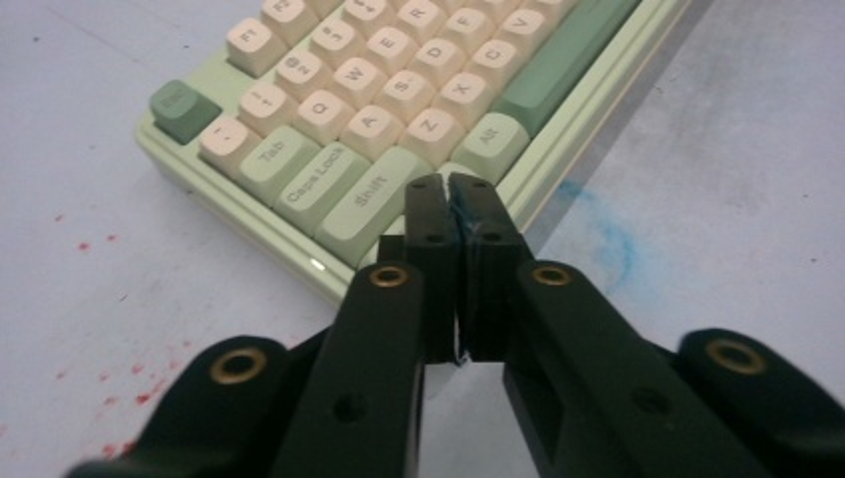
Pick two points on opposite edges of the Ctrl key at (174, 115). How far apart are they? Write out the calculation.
Actual size ≈ 1.9 cm
Edges: (161, 129), (198, 92)
Apparent size = √((198 - 161)² + (129 - 92)²) = 52 px
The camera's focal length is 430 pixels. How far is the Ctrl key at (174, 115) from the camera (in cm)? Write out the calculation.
Distance from the camera = focal length × actual size / apparent size = 430 × 1.9 / 52 = 15.7 cm
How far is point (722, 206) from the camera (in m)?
0.146
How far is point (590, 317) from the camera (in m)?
0.067
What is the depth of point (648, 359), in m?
0.059
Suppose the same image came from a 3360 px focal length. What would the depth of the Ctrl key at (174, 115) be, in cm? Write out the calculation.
Distance from the camera = focal length × actual size / apparent size = 3360 × 1.9 / 52 = 122.8 cm
